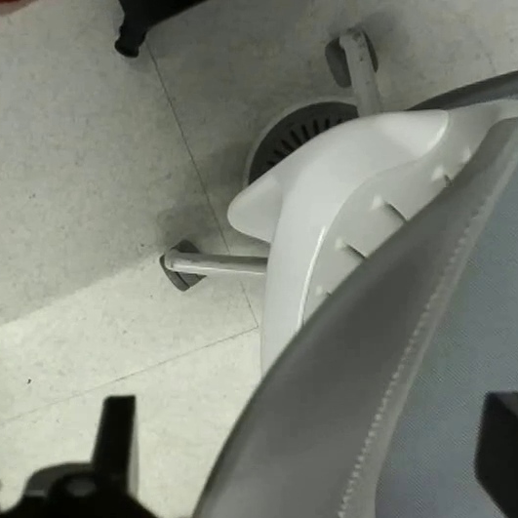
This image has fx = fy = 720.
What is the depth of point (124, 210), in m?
1.095
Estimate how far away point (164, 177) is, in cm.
107.7
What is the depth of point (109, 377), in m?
1.172
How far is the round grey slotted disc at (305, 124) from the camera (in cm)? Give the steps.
Physical span: about 15.6 cm
Opposite edges: (249, 160), (342, 101)
Span in the image = sqrt((342 - 249)^2 + (160 - 101)^2) = 110 px
Depth = focal length * physical span / span in the image = 720 * 15.6 / 110 = 102.1 cm
